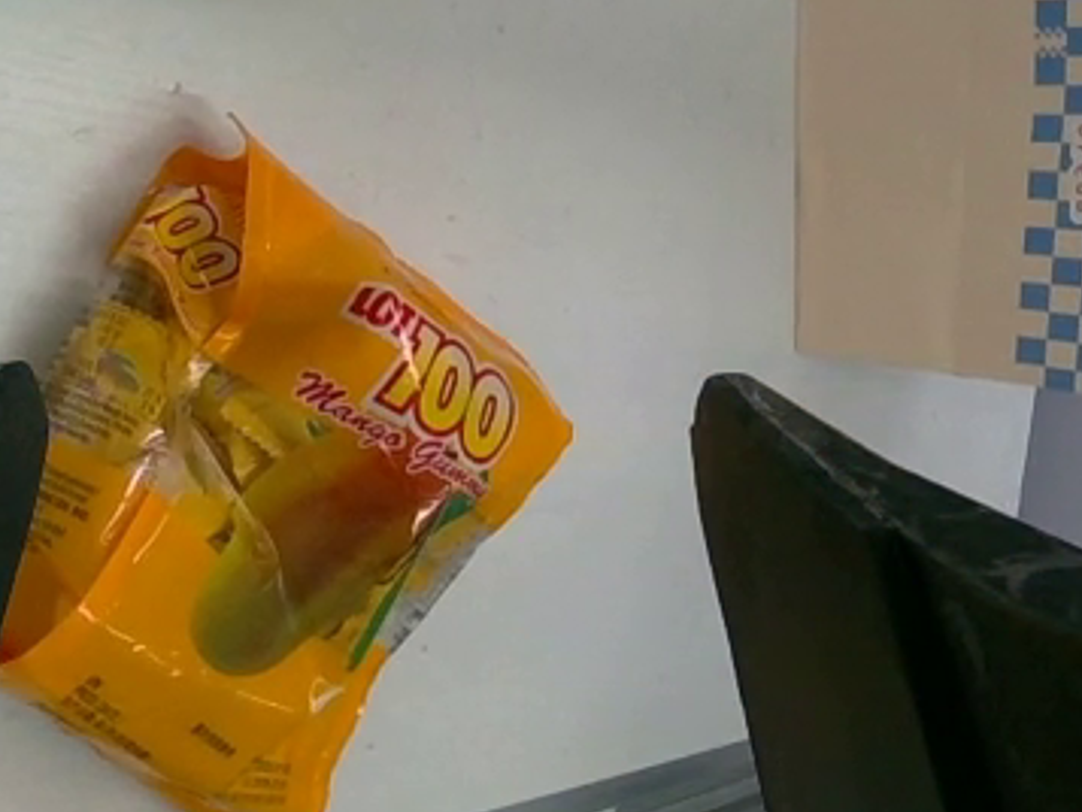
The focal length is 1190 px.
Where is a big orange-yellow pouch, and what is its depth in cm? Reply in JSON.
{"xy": [289, 431], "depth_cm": 31.0}
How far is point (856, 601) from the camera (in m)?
0.095
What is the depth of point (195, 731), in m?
0.287
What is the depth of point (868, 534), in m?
0.093
